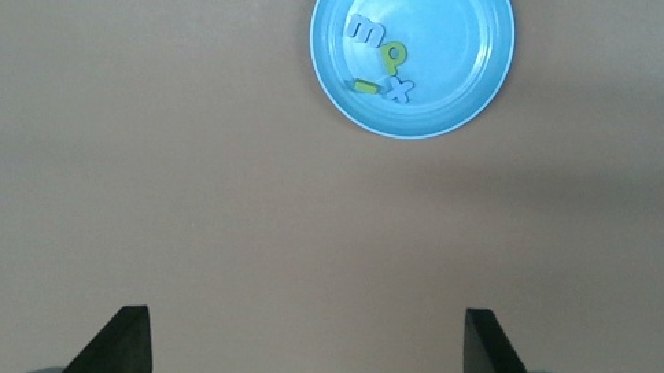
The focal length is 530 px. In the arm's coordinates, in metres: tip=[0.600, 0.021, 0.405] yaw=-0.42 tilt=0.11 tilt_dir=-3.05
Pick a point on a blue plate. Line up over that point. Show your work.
Blue plate: pixel (413, 29)
Where the gripper would land: (367, 141)
Error right in the picture ≈ 0.048 m
Error up in the picture ≈ 0.116 m
Picture right, in the arm's axes = (cos(yaw), sin(yaw)) = (cos(-0.42), sin(-0.42)) = (0.913, -0.408)
Picture up, in the arm's axes = (-sin(yaw), cos(yaw)) = (0.408, 0.913)
Move = error right * picture right + error up * picture up = 0.048 * (0.913, -0.408) + 0.116 * (0.408, 0.913) = (0.091, 0.086) m
New position = tip + move = (0.600, 0.021) + (0.091, 0.086) = (0.691, 0.107) m
Distance to move = sqrt(0.091^2 + 0.086^2) = 0.125 m
Lined up to begin with (within 0.02 m)? 0.125 >= 0.02, so no
